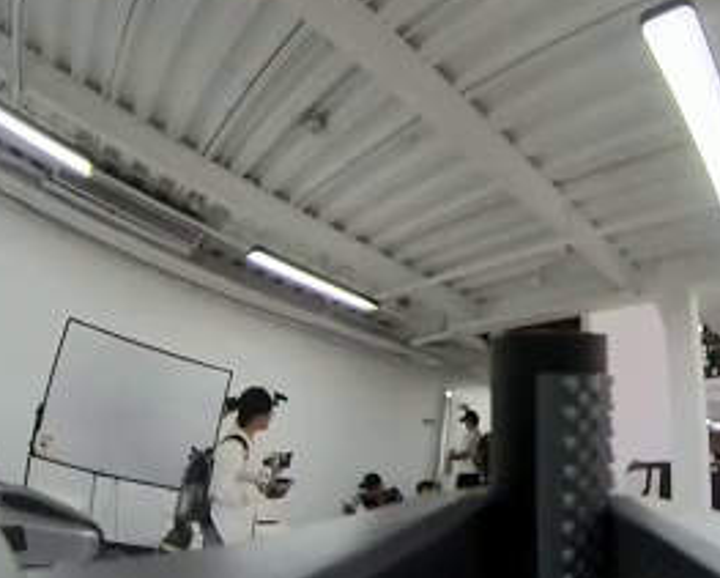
Question: how far away is point [505, 160] from the camera in this shot
A: 200 cm
B: 424 cm
Answer: A

Question: what's the real distance point [535, 239] to point [620, 78]
A: 155 cm
B: 78 cm
Answer: A

Question: Range to point [535, 239]?
A: 283 cm
B: 1210 cm
C: 137 cm
D: 585 cm
Answer: A

Question: How far is point [477, 267] from me, looking through this camera?
A: 99 cm
B: 173 cm
C: 302 cm
Answer: C

